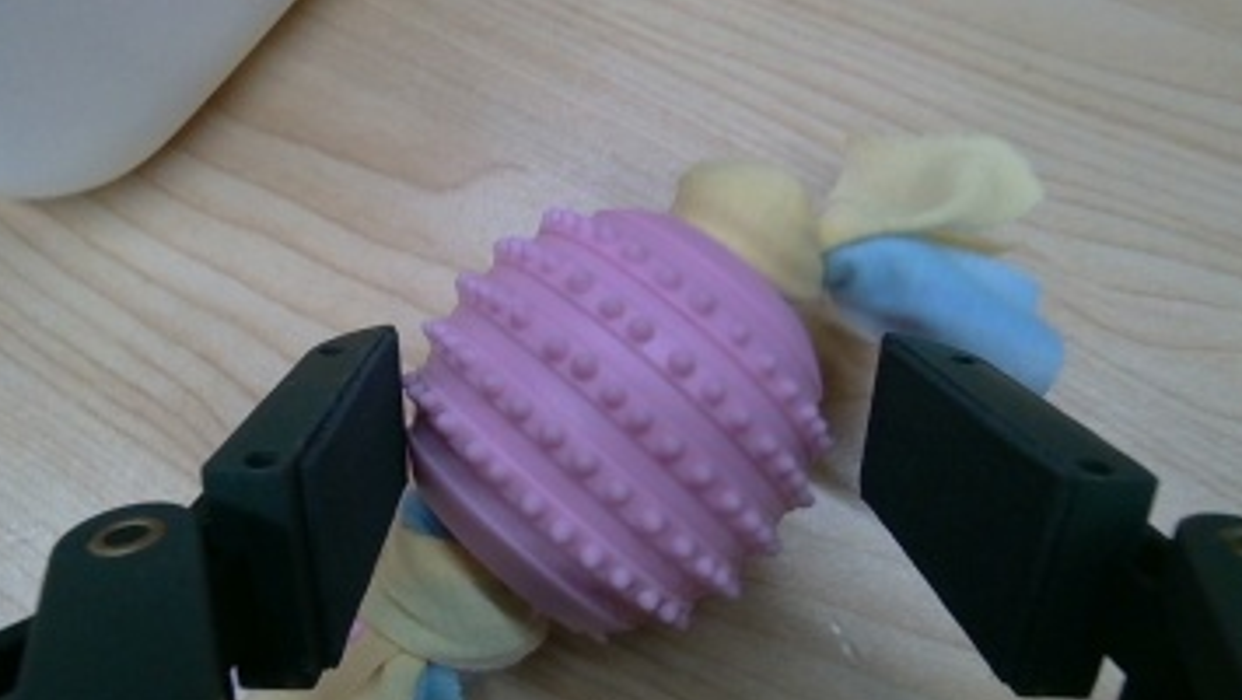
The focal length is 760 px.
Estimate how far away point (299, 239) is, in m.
0.152
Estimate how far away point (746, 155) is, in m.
0.155
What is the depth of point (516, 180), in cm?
15.5
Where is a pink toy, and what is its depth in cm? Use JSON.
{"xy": [617, 439], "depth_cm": 8.0}
